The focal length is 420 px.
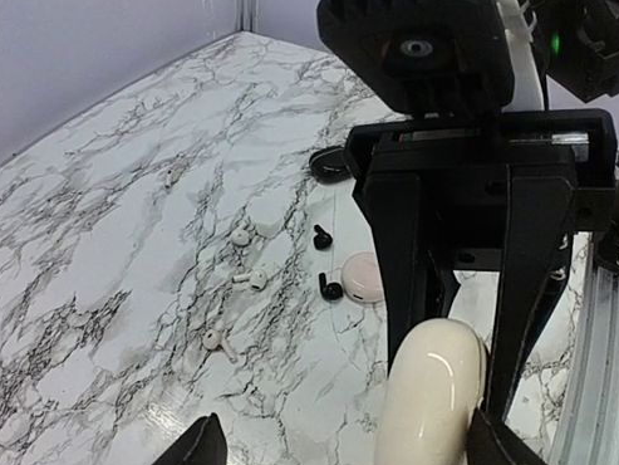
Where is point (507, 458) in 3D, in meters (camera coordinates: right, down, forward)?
(0.037, 0.044, 0.068)

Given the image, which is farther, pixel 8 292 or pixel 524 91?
pixel 8 292

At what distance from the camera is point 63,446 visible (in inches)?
10.28

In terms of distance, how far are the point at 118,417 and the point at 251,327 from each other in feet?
0.44

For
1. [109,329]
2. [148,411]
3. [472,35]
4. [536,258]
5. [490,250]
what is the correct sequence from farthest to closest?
[109,329], [148,411], [490,250], [536,258], [472,35]

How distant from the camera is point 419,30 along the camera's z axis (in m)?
0.08

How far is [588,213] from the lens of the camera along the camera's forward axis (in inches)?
5.37

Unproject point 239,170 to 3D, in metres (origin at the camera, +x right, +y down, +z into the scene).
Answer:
(-0.082, -0.072, 0.486)

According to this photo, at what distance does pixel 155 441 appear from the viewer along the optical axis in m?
0.27

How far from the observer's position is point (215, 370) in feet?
1.05

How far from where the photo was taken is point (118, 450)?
266mm

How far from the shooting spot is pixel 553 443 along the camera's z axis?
27.3cm

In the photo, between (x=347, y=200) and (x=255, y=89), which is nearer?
(x=347, y=200)

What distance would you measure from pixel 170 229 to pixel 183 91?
0.972 ft

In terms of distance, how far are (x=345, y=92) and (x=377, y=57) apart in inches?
22.27

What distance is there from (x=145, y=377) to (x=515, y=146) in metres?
0.31

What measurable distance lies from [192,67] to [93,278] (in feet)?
1.46

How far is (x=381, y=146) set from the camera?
5.88 inches

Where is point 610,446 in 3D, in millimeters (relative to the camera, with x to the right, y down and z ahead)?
(251, 186, 264)

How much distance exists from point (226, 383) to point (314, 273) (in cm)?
13.1

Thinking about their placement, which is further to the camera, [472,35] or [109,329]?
[109,329]

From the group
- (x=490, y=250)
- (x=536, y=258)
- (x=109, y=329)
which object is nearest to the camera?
(x=536, y=258)

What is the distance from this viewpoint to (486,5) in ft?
0.22
